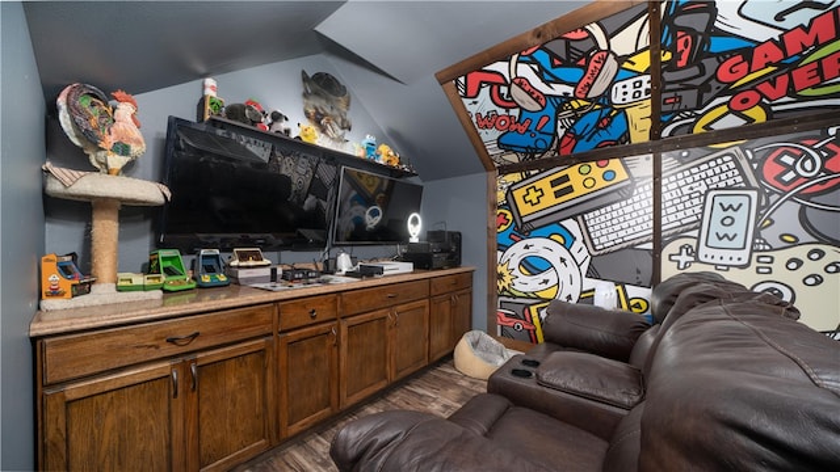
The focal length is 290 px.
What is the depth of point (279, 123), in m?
2.04
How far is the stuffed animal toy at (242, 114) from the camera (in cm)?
186.1
